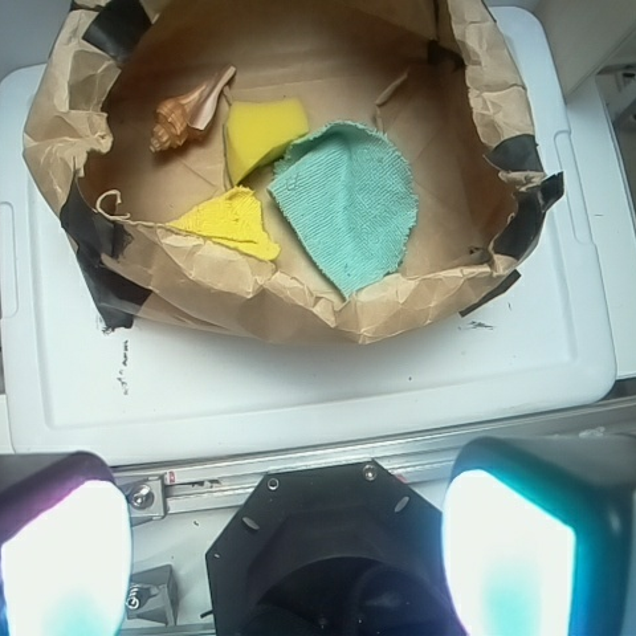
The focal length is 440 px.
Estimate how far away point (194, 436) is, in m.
0.285
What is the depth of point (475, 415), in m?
0.282
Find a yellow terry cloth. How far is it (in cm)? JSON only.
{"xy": [228, 221], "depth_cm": 29.2}
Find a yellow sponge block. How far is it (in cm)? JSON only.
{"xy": [261, 129], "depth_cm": 28.8}
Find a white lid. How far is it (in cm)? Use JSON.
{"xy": [304, 386], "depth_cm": 28.7}
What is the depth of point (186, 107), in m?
0.288
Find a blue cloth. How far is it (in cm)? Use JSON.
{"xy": [346, 202], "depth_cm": 28.6}
